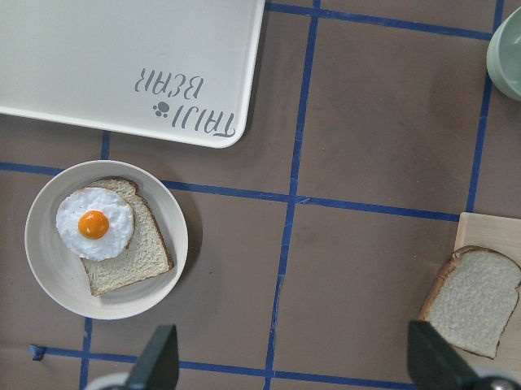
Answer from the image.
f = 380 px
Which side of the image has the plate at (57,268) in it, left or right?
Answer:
left
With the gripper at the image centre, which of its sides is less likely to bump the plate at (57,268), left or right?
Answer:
right
